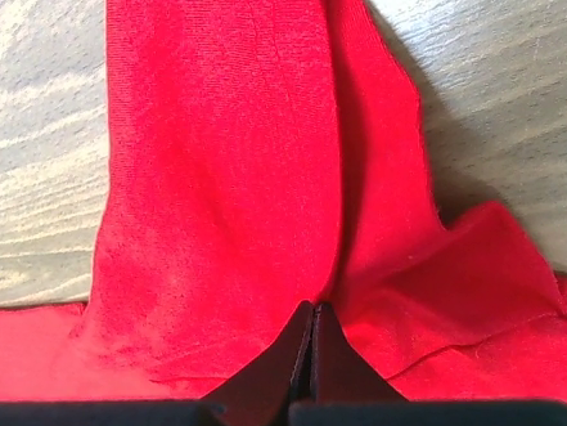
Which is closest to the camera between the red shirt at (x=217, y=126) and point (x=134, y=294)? the red shirt at (x=217, y=126)
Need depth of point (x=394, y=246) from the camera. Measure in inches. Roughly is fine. approximately 5 in
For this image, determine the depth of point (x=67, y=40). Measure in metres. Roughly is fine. approximately 0.16 m
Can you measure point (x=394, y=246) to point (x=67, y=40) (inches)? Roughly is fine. approximately 5 in
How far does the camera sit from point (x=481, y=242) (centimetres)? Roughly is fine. approximately 13 cm
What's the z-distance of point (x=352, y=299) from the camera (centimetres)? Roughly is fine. approximately 15 cm
